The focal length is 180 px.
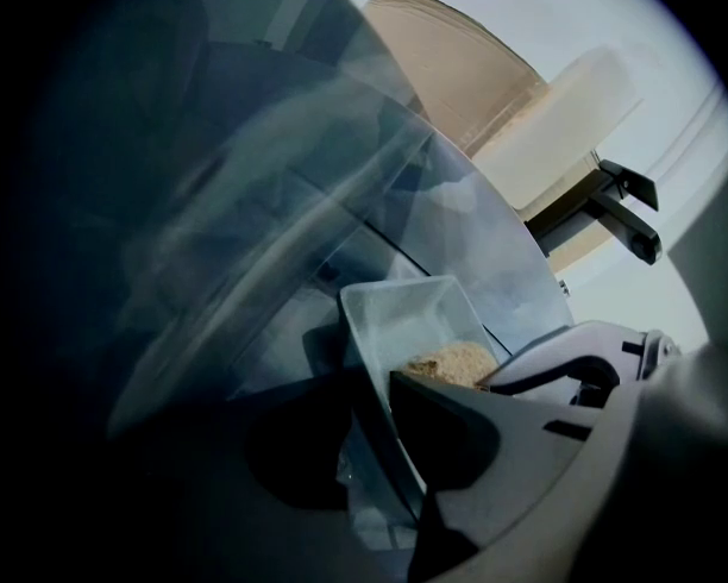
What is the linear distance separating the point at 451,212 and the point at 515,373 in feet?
0.532

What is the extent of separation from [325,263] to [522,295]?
25.6cm

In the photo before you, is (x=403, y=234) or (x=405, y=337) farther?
(x=403, y=234)

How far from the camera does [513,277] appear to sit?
0.618 ft

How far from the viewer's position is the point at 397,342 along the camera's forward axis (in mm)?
151

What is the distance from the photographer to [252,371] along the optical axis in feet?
0.305

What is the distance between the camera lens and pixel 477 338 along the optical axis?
0.594 ft

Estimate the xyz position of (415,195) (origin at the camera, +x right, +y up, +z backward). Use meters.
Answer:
(0.056, 0.104, -0.176)

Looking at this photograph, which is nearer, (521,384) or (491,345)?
(521,384)

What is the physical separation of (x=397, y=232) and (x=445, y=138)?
0.117m

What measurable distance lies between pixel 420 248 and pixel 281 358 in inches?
7.67

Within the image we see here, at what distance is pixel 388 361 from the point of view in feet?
0.444

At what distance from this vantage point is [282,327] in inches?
4.57

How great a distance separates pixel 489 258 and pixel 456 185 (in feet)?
0.317

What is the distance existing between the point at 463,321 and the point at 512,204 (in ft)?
0.460

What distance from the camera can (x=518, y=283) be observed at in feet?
0.622

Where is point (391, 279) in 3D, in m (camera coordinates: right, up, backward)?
(0.032, 0.014, -0.201)

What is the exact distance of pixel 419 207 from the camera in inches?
7.24

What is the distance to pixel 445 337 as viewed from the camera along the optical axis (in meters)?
0.190

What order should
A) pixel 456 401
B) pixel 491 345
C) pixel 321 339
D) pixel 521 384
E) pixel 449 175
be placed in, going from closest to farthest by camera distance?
pixel 456 401 < pixel 521 384 < pixel 321 339 < pixel 449 175 < pixel 491 345

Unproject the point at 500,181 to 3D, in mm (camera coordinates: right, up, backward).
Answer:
(132, 107, -132)

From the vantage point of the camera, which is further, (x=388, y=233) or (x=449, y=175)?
(x=388, y=233)

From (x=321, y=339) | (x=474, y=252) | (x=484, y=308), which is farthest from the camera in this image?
(x=484, y=308)
